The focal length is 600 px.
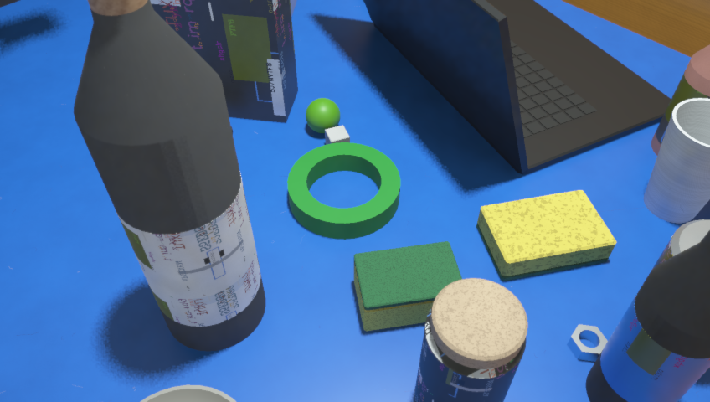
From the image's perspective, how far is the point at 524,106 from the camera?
0.70 m

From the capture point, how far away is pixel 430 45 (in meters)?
0.66

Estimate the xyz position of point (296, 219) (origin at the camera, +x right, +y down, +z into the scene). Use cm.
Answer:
(-5.8, 1.8, 60.0)

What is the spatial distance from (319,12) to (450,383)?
2.067 ft

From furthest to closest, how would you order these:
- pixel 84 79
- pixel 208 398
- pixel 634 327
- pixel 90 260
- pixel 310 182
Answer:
pixel 310 182 > pixel 90 260 > pixel 208 398 > pixel 634 327 > pixel 84 79

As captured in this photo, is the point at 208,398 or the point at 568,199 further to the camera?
the point at 568,199

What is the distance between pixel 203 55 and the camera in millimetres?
650

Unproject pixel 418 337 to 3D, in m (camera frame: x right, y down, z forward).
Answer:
(0.054, 0.117, 0.511)

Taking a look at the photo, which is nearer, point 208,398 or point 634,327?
point 634,327

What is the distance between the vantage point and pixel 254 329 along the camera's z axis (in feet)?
1.69

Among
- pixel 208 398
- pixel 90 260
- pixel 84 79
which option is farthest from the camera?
pixel 90 260

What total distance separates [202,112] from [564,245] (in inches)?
13.84

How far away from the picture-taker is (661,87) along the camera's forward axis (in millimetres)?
747

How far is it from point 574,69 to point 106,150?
605mm

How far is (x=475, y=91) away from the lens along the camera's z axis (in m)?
0.61

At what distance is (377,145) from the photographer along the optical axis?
676 mm

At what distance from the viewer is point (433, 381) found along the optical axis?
1.340ft

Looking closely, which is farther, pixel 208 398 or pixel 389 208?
pixel 389 208

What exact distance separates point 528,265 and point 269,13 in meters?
0.35

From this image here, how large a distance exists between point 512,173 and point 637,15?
1.457ft

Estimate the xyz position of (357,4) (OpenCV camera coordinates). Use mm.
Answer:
(3, -291, 886)

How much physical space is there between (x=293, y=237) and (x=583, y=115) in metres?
0.37

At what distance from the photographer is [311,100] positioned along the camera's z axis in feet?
2.40
